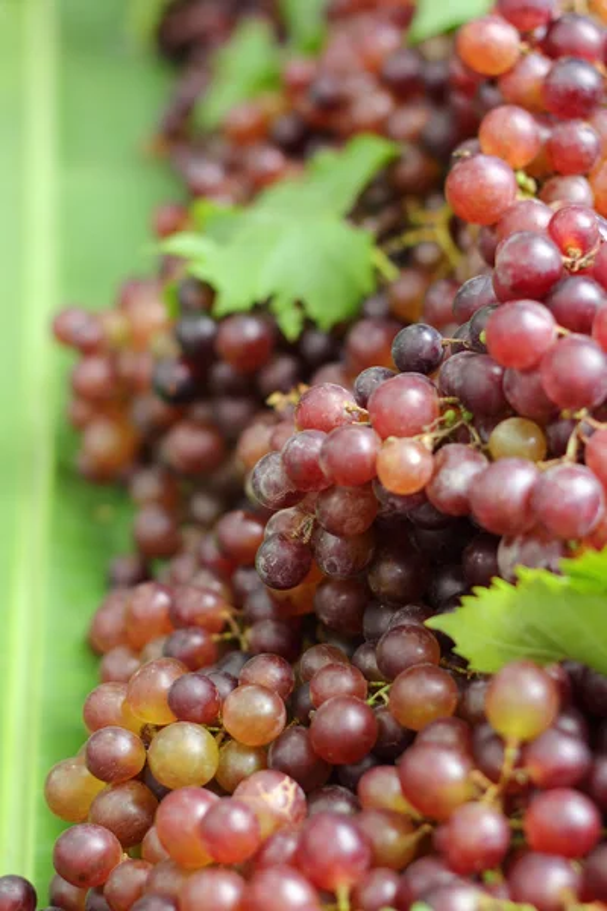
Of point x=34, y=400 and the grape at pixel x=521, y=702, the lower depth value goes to the grape at pixel x=521, y=702.
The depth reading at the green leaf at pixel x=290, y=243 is 0.491 m.
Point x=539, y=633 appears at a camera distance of 0.345 m.
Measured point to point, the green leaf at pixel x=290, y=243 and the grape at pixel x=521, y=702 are 0.206 m apart.
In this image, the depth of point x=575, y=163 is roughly 0.412 m.
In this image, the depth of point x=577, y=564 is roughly 0.331 m.
